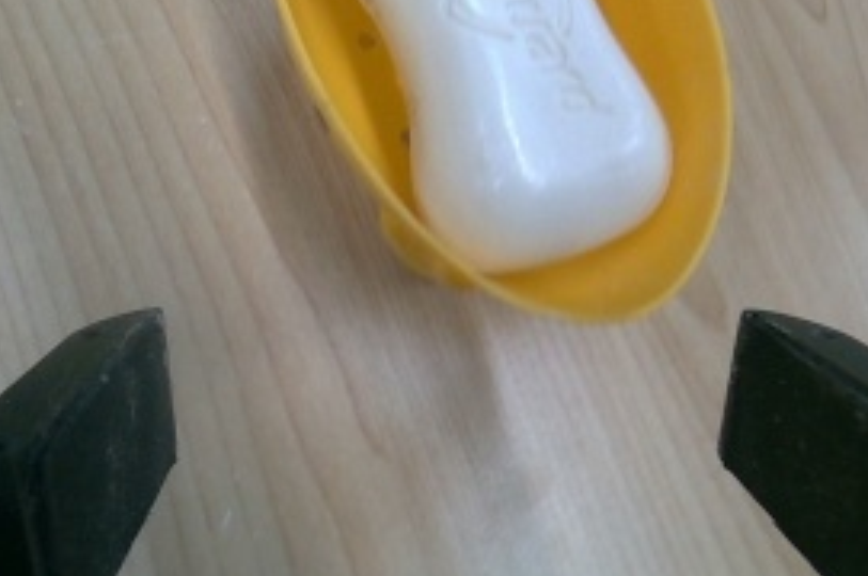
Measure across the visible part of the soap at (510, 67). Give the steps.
Real span ≈ 3.8 cm
Opposite edges: (408, 105), (609, 32)
Span in the image = √((609 - 408)² + (105 - 32)²) = 214 px
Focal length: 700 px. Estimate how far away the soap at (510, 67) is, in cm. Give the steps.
Depth = focal length × real span / span in the image = 700 × 3.8 / 214 = 12.4 cm
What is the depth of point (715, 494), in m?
0.176
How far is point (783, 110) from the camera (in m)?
0.189
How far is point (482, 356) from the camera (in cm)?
17.4
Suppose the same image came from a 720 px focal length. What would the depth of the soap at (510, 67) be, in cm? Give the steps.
Depth = focal length × real span / span in the image = 720 × 3.8 / 214 = 12.8 cm
